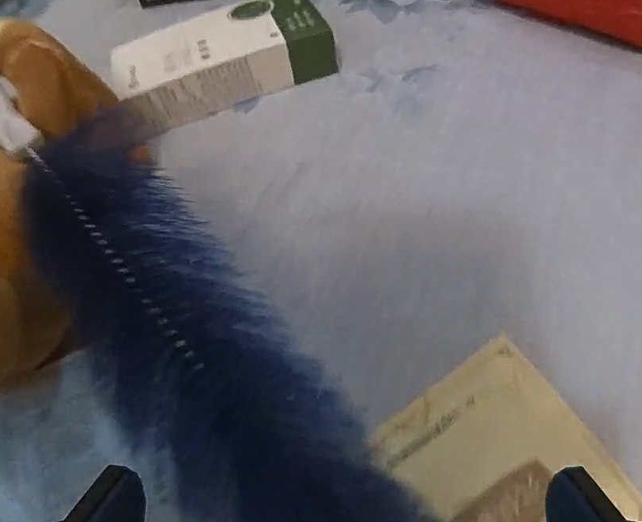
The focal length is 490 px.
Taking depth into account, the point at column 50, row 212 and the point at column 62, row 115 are 5.7 cm apart.
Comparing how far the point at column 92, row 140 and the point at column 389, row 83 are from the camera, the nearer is the point at column 92, row 140.
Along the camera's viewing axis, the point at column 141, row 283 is 13.9 cm out.
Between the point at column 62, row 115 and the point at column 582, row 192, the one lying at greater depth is the point at column 582, row 192.
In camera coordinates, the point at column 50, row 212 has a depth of 14.7 cm.
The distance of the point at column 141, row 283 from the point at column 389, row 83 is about 19.8 cm.
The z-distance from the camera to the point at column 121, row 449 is 15.8 cm.
